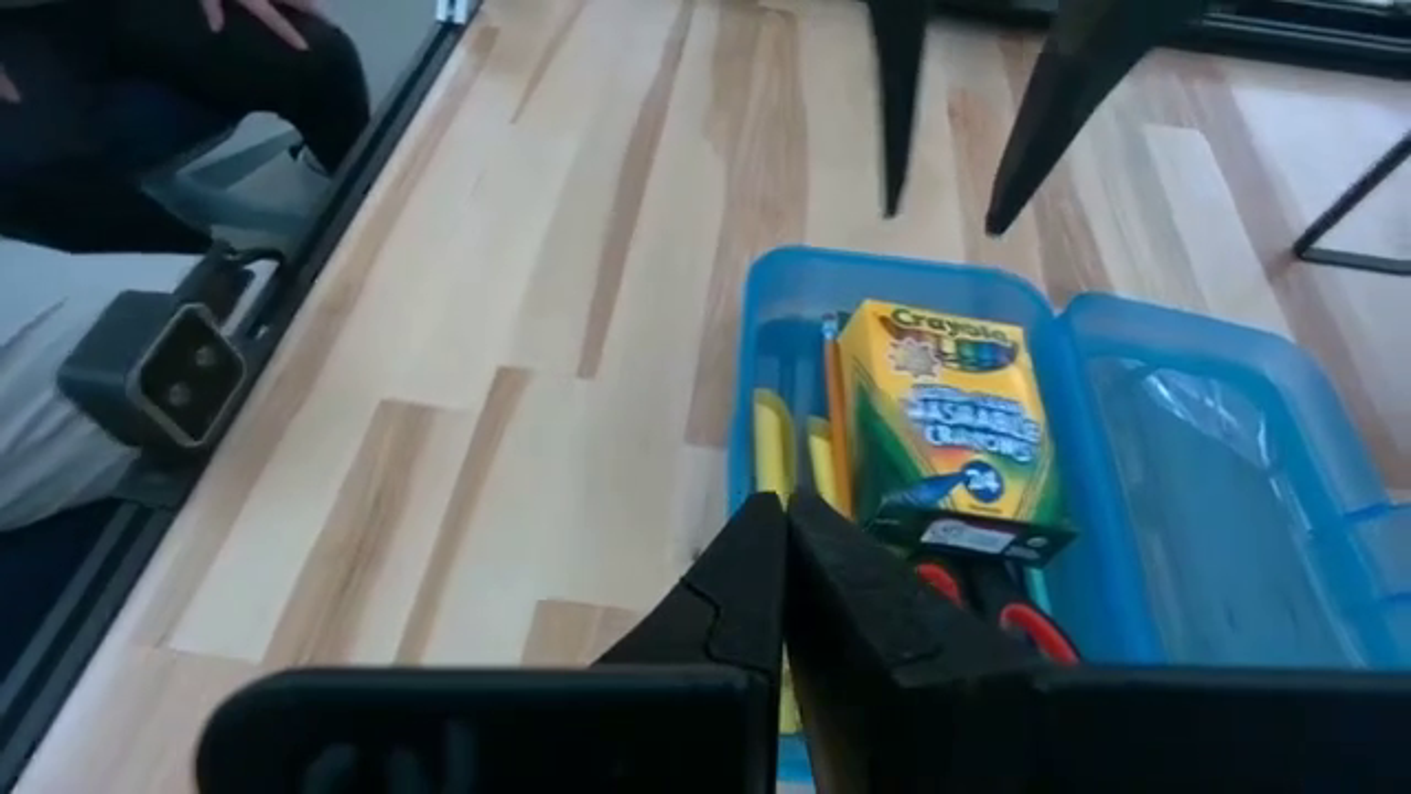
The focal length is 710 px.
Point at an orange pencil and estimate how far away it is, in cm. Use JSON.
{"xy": [830, 320], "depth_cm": 31.4}
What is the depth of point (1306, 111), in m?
0.497
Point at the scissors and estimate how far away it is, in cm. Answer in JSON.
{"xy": [966, 581], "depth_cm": 25.7}
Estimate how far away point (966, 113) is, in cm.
46.3
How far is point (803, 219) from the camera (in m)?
0.392
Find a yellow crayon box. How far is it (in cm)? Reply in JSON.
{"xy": [953, 448], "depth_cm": 25.0}
